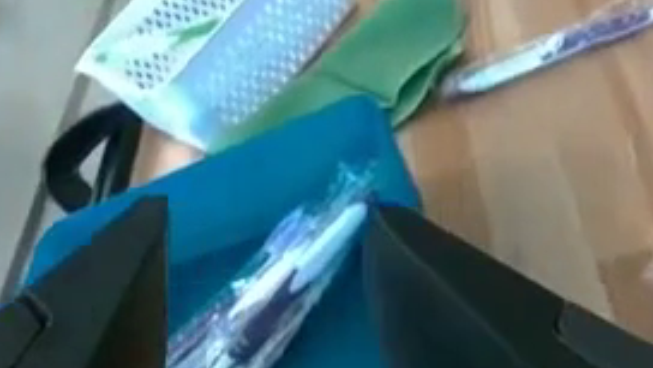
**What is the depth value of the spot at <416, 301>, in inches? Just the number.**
3.7

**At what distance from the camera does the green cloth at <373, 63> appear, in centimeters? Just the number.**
54.4

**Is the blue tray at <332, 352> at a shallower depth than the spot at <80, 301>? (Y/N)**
N

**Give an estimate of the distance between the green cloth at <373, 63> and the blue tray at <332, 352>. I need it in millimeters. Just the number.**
211

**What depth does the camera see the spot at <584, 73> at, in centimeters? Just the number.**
45.6

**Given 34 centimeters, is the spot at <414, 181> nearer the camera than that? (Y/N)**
N

